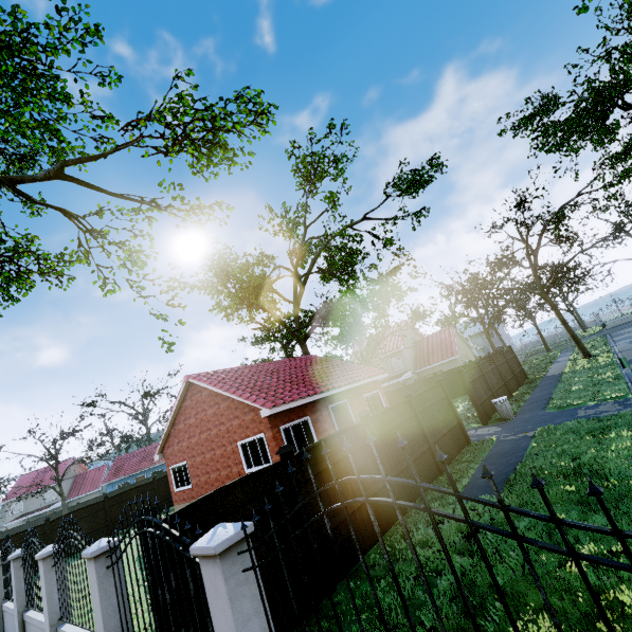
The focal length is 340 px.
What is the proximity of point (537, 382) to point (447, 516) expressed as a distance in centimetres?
2448

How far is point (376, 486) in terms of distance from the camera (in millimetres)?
8171

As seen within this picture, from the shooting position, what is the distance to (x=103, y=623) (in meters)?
4.66

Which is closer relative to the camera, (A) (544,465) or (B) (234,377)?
(A) (544,465)

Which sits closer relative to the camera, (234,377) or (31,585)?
(31,585)

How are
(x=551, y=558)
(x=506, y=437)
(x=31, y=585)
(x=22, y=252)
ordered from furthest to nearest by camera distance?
(x=22, y=252) → (x=506, y=437) → (x=31, y=585) → (x=551, y=558)

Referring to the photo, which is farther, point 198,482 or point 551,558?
point 198,482

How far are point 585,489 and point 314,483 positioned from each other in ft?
23.3

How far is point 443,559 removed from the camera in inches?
241

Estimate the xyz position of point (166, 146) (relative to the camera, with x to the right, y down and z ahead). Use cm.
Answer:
(-676, -765, 1497)

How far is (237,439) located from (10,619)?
856 centimetres

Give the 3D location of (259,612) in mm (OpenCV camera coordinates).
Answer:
(-496, 2589, 3004)

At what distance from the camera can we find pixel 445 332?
4013 cm

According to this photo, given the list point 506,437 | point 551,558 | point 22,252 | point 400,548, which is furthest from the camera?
point 22,252

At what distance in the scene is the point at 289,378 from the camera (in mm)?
18747

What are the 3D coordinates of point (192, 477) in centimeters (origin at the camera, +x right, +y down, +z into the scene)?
(-677, 881, 1846)

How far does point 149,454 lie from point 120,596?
189ft

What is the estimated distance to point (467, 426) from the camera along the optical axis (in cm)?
1613

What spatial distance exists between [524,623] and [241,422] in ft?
42.8

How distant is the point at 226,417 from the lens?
1648 centimetres

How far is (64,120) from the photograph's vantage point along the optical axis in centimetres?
1729

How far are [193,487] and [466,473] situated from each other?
48.4 ft

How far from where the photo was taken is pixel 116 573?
16.3 ft
